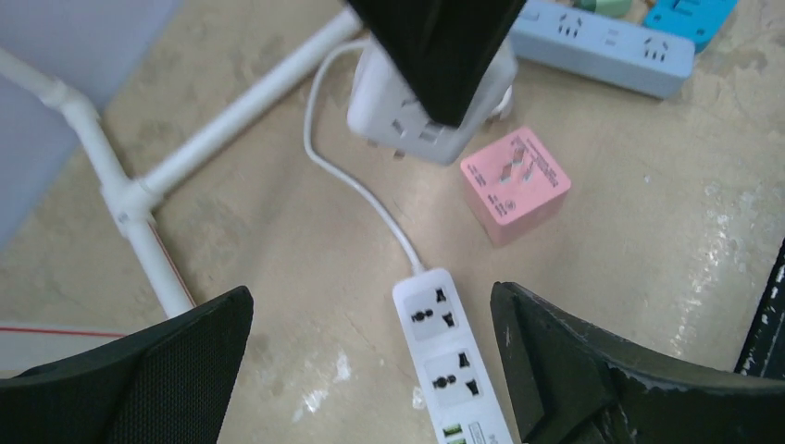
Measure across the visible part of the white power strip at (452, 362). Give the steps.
Actual size ≈ 4.8 cm
Opposite edges: (417, 376), (479, 353)
Apparent size = √((479 - 417)² + (376 - 353)²) = 66 px
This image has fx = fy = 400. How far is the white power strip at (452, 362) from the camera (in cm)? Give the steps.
Distance = focal length × actual size / apparent size = 400 × 4.8 / 66 = 29.1 cm
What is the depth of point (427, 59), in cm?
14.3
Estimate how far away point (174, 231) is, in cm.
42.1
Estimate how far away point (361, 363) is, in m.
0.332
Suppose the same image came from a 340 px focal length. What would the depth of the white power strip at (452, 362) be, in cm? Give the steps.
Distance = focal length × actual size / apparent size = 340 × 4.8 / 66 = 24.7 cm
